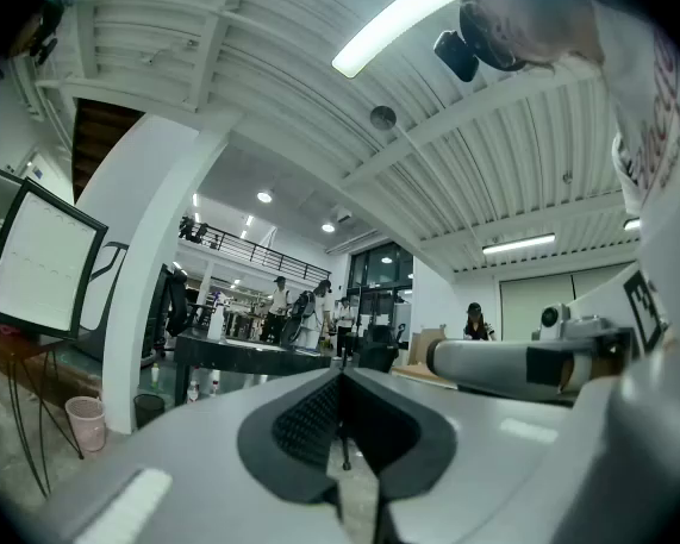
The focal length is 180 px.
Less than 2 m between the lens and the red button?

I don't see any red button in this image.

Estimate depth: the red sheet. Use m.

I can't tell, because I don't see any red sheet.

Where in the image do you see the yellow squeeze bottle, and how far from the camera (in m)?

I can't find the yellow squeeze bottle in this picture.

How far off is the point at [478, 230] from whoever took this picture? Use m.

2.3 m.

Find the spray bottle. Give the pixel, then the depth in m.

[216, 324], 0.9 m

